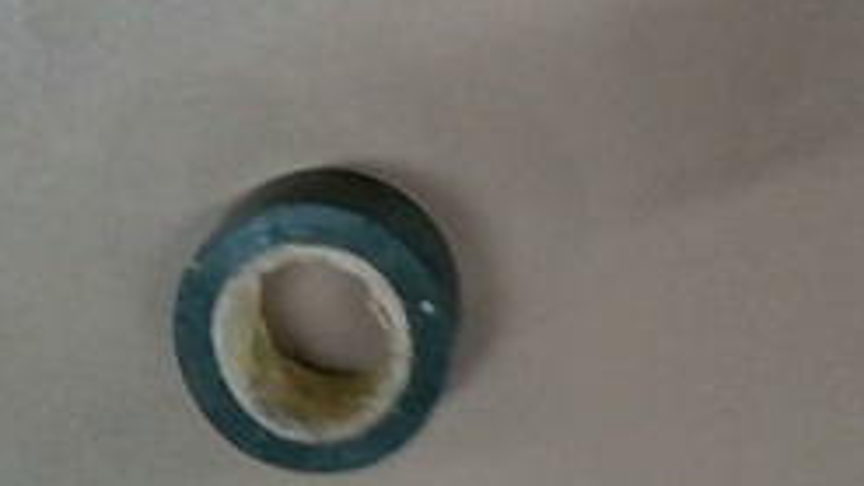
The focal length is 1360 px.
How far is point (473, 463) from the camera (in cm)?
27.0
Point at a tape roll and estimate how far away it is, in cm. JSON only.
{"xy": [288, 410], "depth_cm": 24.8}
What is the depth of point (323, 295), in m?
0.258
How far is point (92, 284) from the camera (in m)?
0.257
